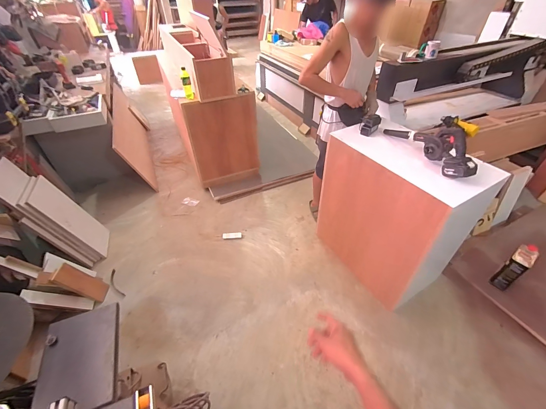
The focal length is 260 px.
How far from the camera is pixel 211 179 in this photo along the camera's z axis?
2.49 meters

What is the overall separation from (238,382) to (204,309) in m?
0.47

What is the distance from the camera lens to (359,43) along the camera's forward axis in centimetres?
143.5

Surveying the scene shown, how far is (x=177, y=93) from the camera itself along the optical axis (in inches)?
78.90

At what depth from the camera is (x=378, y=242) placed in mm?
1464

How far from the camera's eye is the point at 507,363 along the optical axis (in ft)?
4.33

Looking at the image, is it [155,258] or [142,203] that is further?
[142,203]

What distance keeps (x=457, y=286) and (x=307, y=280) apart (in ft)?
3.15

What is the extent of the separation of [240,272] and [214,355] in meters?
0.55

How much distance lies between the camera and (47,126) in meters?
1.89

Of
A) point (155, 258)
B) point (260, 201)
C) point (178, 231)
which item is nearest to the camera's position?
point (155, 258)

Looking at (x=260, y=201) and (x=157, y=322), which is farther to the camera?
(x=260, y=201)

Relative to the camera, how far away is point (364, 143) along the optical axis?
1409 mm

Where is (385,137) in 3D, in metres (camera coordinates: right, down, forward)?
(0.603, -0.360, 1.390)

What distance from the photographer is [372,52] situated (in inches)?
57.60

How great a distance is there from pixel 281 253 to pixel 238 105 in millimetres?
1208

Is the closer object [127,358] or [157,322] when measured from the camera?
[127,358]

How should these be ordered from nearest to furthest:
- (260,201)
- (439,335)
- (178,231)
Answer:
(439,335) → (178,231) → (260,201)

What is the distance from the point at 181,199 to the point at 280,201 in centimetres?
91.1

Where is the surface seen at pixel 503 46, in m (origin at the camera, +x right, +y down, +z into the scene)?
(1.700, -1.162, 1.914)

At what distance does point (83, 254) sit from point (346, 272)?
181.4 cm

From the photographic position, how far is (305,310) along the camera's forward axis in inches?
62.68

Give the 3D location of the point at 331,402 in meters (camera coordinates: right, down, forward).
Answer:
(0.281, 0.946, 1.239)
